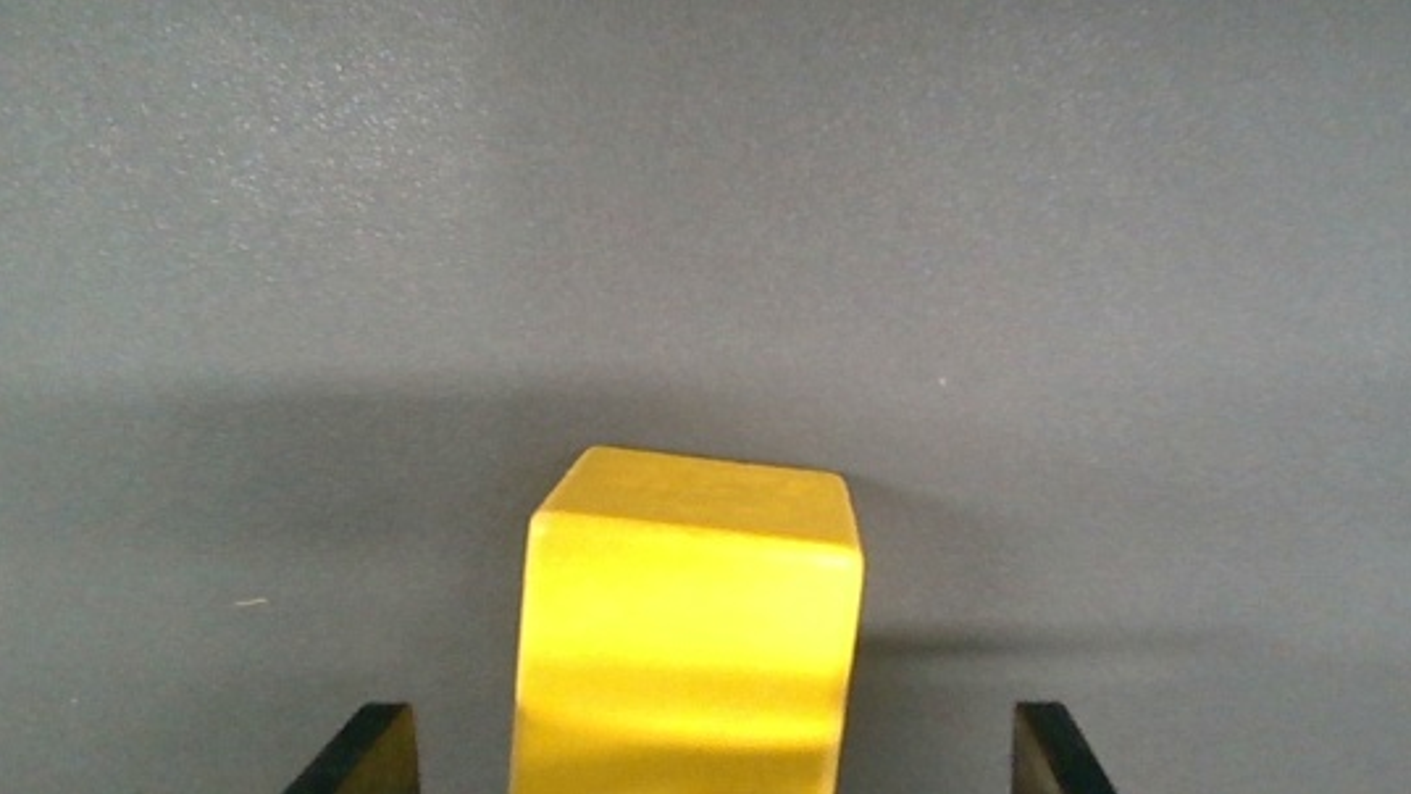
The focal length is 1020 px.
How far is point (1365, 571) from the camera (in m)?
0.201
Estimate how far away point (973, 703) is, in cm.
20.4
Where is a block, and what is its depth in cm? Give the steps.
Position in the image: (692, 584)
Endpoints: (520, 629), (849, 667)
Span in the image = √((849 - 520)² + (667 - 629)²) = 331 px
Physical span ≈ 4.7 cm
Distance = focal length × physical span / span in the image = 1020 × 4.7 / 331 = 14.5 cm
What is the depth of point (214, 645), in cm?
20.2
